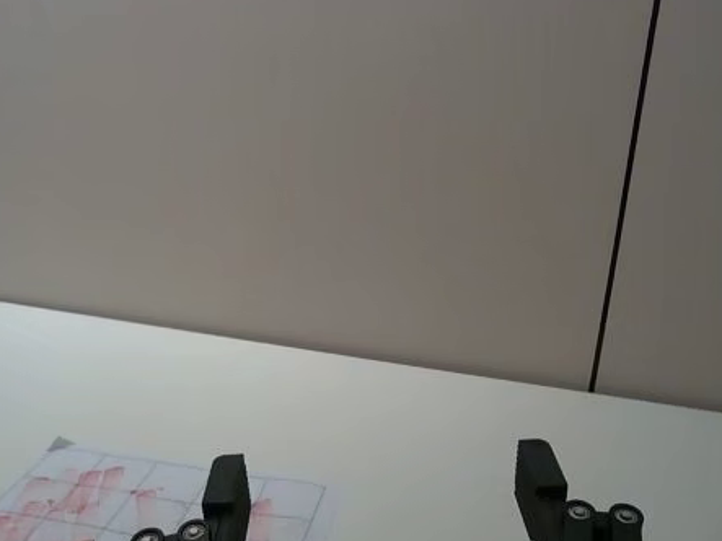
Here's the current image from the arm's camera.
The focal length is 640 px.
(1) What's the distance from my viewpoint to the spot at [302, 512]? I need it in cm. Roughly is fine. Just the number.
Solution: 40
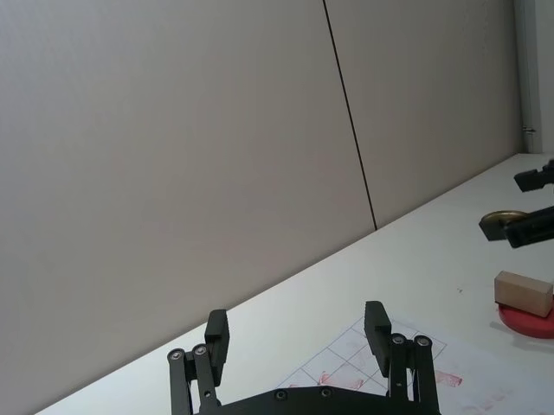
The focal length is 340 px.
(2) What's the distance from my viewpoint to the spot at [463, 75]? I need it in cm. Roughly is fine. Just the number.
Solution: 68
